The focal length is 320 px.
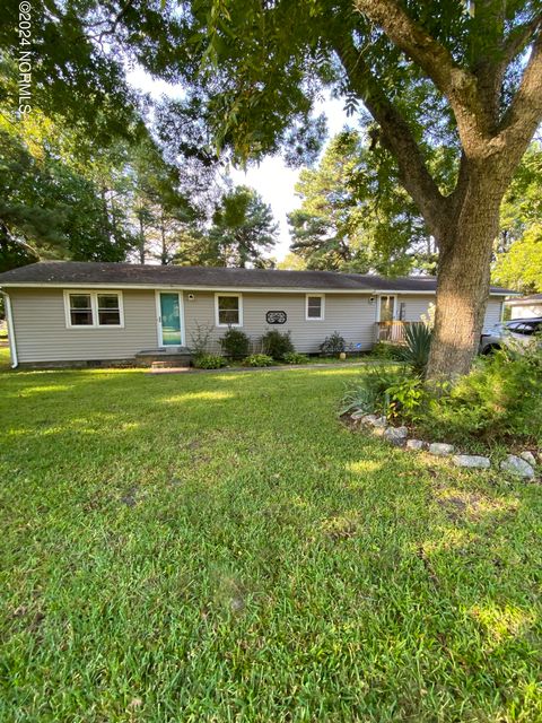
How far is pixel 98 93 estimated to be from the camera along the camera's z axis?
204 inches

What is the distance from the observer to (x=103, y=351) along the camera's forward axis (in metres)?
10.1

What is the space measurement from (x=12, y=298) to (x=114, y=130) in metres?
6.30

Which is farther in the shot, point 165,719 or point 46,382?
point 46,382

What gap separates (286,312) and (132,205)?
18586 millimetres

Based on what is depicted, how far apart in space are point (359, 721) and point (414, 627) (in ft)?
1.65

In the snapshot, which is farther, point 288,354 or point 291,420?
point 288,354

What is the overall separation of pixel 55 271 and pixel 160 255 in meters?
16.7

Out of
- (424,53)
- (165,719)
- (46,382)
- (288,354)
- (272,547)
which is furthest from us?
(288,354)

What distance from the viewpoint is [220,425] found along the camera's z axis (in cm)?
434

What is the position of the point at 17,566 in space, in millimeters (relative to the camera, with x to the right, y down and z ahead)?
(-1475, 1193, 1862)

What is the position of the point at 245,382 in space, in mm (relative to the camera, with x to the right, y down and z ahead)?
(-574, 472, 7230)

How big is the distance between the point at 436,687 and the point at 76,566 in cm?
189

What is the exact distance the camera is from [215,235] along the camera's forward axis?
24.3 meters

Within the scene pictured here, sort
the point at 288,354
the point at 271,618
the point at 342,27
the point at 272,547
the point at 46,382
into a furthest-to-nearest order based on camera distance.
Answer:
the point at 288,354 > the point at 46,382 > the point at 342,27 > the point at 272,547 > the point at 271,618

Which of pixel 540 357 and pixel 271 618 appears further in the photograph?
pixel 540 357

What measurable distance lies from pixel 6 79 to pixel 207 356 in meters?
6.77

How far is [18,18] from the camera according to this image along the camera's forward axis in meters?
4.19

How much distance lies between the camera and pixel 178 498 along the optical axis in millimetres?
2568

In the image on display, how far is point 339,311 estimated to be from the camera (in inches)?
489

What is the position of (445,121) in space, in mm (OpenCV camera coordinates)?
(3207, -4411, 5883)

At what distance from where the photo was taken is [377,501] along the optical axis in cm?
252

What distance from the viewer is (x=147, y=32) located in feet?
15.8
